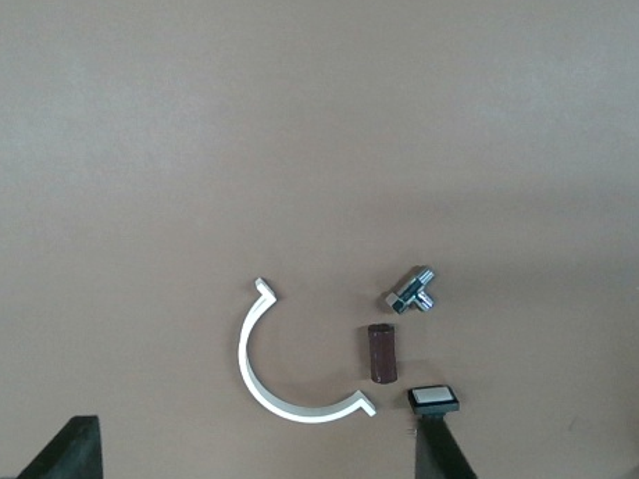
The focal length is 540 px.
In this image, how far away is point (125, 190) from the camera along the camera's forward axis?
565 mm

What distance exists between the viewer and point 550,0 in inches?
22.69

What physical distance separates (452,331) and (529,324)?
0.299 ft

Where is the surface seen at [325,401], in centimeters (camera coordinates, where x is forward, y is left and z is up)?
(61.9, -0.7, -18.7)

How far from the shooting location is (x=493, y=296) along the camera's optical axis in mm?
619

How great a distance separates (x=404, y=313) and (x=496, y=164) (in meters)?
0.191

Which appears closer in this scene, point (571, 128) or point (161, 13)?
point (161, 13)

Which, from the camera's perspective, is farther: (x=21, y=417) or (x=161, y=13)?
(x=21, y=417)

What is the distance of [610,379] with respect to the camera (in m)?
0.648

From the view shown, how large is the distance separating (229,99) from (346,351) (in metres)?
0.306

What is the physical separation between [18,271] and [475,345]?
20.37 inches

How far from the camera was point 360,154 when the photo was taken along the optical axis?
582 millimetres

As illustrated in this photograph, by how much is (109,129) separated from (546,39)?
1.548 feet

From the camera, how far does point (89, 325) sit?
583mm

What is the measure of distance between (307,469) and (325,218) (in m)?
0.298

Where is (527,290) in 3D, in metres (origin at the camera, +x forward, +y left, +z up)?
(0.621, -0.235, -0.059)

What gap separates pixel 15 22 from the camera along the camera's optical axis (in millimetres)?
532

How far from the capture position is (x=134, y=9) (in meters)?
0.540

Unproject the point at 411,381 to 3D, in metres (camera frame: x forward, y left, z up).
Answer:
(0.624, -0.106, -0.164)

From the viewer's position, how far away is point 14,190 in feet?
1.822

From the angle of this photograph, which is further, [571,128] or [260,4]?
[571,128]
